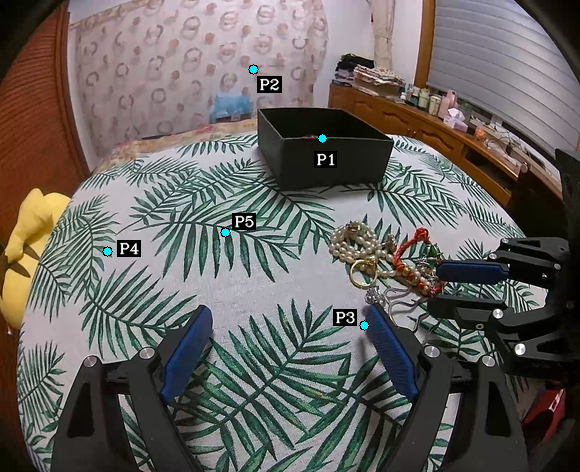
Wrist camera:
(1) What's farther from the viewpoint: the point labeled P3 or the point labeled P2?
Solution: The point labeled P2
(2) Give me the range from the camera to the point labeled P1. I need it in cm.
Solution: ~18.3 cm
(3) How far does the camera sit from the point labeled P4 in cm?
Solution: ~15.4 cm
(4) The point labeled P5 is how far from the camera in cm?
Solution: ~17.7 cm
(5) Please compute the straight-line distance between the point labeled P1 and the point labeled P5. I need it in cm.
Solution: ~11.9 cm
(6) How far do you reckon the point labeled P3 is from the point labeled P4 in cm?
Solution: ~21.9 cm
